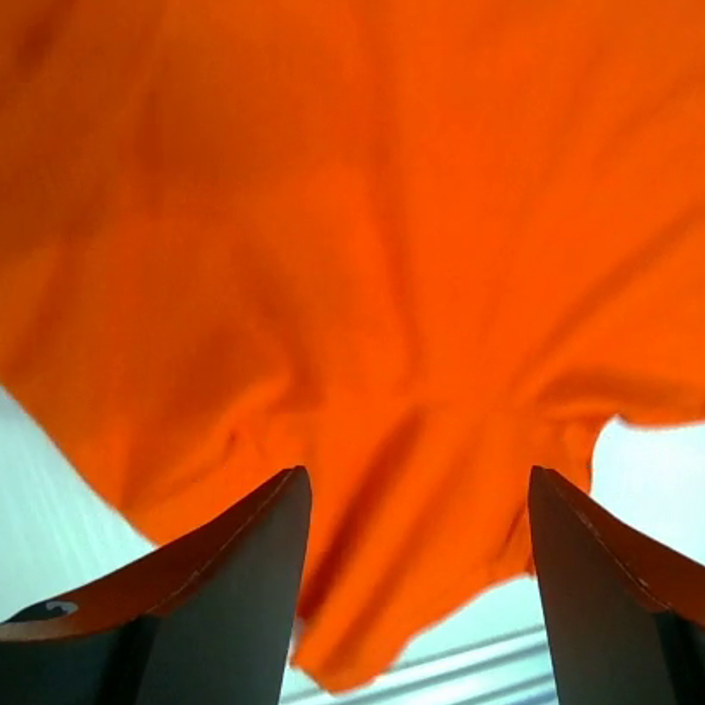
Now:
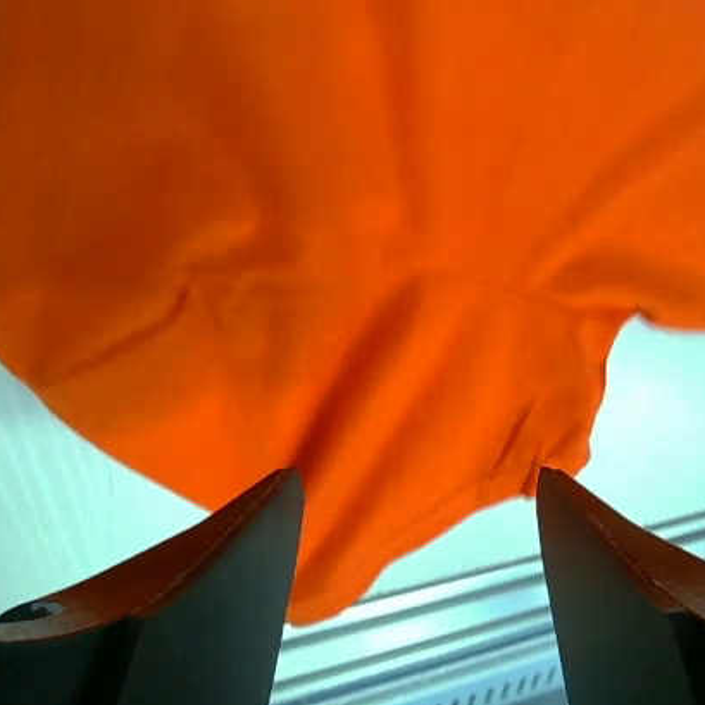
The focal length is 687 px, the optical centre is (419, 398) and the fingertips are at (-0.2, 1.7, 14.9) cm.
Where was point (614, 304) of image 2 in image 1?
[592, 411]
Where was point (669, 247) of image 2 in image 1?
[637, 361]
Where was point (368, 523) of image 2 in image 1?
[392, 603]
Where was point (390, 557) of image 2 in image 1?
[414, 630]
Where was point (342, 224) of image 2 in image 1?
[356, 374]
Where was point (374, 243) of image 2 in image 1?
[383, 384]
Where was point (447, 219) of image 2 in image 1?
[441, 361]
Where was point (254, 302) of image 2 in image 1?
[289, 438]
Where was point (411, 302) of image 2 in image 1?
[415, 427]
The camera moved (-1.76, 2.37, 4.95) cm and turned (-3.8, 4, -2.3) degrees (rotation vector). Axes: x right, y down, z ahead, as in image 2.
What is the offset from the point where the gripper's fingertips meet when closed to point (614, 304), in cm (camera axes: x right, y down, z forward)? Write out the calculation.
In image 1: (592, 411)
Lens distortion: small
Without the rotation = (592, 411) rotated by (3.8, -4, 2.3) degrees = (542, 371)
Disparity in x = 542 − 614 = -72 px
Pixels from centre = 542 − 419 = 123 px
Depth = (focal length × move right − pixels from centre × move ahead) / disparity = (687 × (-1.76) − 123 × 4.95) / (-72) = (-1209.12 − 608.85) / (-72) = -1817.97 / (-72) = 25.2 cm
Right of the camera = (x − centre x) × depth / focal length = (614 − 419) × 25.2 / 687 = 7.2 cm
Down from the camera = (y − centre y) × depth / focal length = (304 − 398) × 25.2 / 687 = -3.4 cm
Offset = (right, down, depth) − fingertips = (7.2, -3.4, 25.2) − (-0.2, 1.7, 14.9) = (7.4, -5.1, 10.3) cm
Between the fingers? no
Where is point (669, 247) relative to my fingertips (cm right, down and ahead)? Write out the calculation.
In image 1: (637, 361)
Lens distortion: small
Without the rotation = (637, 361) rotated by (3.8, -4, 2.3) degrees = (588, 324)
Disparity in x = 588 − 669 = -81 px
Pixels from centre = 588 − 419 = 169 px
Depth = (focal length × move right − pixels from centre × move ahead) / disparity = (687 × (-1.76) − 169 × 4.95) / (-81) = (-1209.12 − 836.55) / (-81) = -2045.67 / (-81) = 25.3 cm
Right of the camera = (x − centre x) × depth / focal length = (669 − 419) × 25.3 / 687 = 9.2 cm
Down from the camera = (y − centre y) × depth / focal length = (247 − 398) × 25.3 / 687 = -5.6 cm
Offset = (right, down, depth) − fingertips = (9.2, -5.6, 25.3) − (-0.2, 1.7, 14.9) = (9.4, -7.3, 10.4) cm
Between the fingers? no
